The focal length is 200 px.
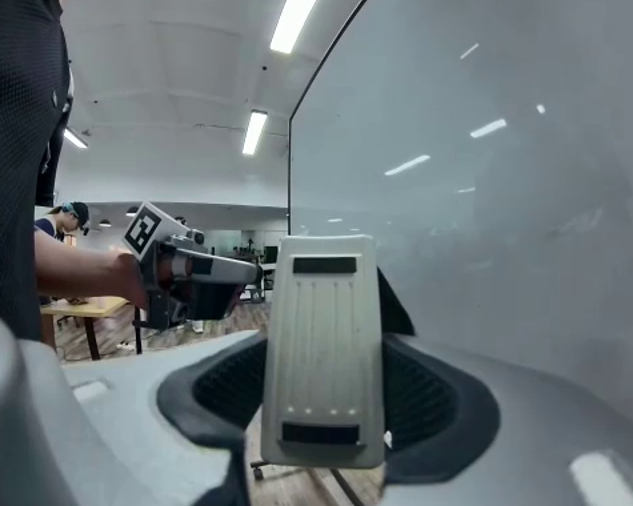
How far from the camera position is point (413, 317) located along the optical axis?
26.9 centimetres

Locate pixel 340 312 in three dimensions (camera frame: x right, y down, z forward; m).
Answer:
(0.011, 0.028, 0.092)

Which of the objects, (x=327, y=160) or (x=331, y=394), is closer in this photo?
(x=331, y=394)

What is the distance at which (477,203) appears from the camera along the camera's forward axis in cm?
17.7

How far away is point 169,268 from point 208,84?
411.0 cm

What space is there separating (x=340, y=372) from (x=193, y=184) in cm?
523.2

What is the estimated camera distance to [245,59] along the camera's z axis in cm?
218.9

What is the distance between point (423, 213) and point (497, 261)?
0.12 meters

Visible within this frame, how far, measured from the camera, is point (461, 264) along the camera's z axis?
0.20 metres

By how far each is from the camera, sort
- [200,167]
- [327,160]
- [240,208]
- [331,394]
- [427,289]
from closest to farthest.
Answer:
[331,394], [427,289], [327,160], [200,167], [240,208]

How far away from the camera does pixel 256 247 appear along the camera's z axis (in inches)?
229.26

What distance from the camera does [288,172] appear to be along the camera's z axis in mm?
879

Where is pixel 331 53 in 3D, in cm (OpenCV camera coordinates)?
(4.0, -63.8, 46.9)

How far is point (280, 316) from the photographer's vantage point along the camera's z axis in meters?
0.10

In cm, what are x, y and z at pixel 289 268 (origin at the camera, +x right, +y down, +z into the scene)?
(-1.4, 0.8, 10.4)

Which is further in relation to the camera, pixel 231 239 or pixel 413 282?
pixel 231 239

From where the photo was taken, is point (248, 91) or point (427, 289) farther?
point (248, 91)

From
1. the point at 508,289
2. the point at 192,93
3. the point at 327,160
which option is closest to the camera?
the point at 508,289

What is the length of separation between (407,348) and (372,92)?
1.452ft

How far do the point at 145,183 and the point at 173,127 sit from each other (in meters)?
1.42

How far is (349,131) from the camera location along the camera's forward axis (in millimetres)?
407

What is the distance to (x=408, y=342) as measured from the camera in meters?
0.07

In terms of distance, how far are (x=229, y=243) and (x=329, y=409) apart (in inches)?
243.44
